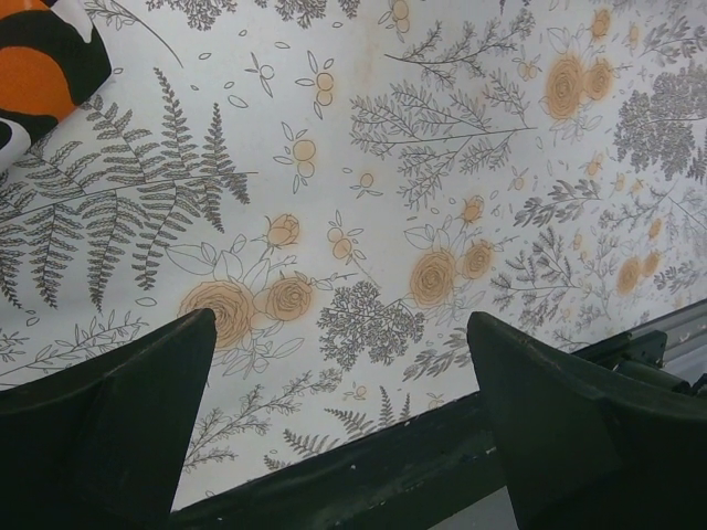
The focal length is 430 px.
Query: Which has the larger distance to the camera, the spot at (x=229, y=293) or the spot at (x=381, y=274)?
Result: The spot at (x=381, y=274)
Query: Distance, the spot at (x=542, y=44) to the spot at (x=411, y=189)?
Result: Roughly 142 millimetres
Query: The spot at (x=114, y=513) is how far from the camera?
Result: Roughly 86 millimetres
Query: Camera distance of the spot at (x=370, y=187)?
Result: Roughly 255 millimetres
